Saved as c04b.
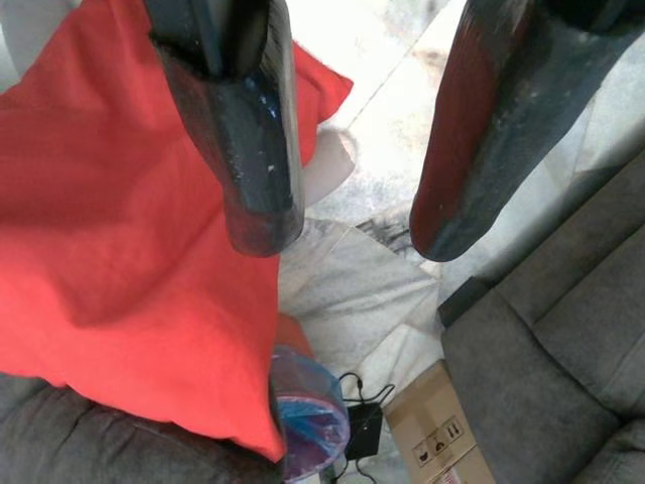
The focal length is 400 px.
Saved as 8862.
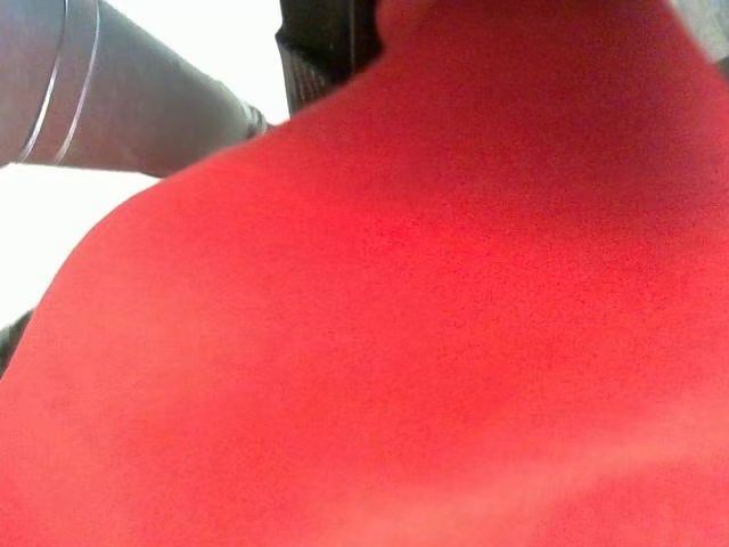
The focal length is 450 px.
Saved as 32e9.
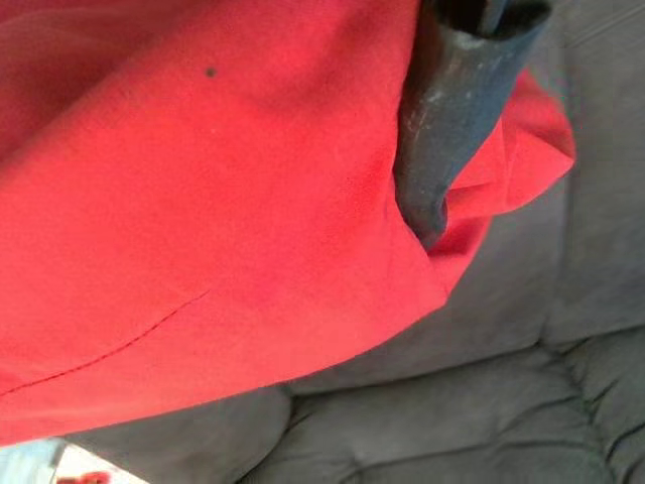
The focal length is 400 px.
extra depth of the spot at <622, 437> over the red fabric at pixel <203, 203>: 55.1 cm
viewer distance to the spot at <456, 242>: 10.8 cm
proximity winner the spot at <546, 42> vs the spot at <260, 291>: the spot at <260, 291>
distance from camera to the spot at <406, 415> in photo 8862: 7.2 cm
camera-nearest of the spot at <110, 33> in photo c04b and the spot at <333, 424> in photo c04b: the spot at <110, 33> in photo c04b
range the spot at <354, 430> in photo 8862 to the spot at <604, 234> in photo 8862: 5.4 cm
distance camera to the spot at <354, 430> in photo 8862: 7.2 cm
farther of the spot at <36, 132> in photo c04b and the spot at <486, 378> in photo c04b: the spot at <486, 378> in photo c04b
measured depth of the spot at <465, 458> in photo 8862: 6.8 cm
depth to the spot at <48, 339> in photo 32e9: 6.7 cm
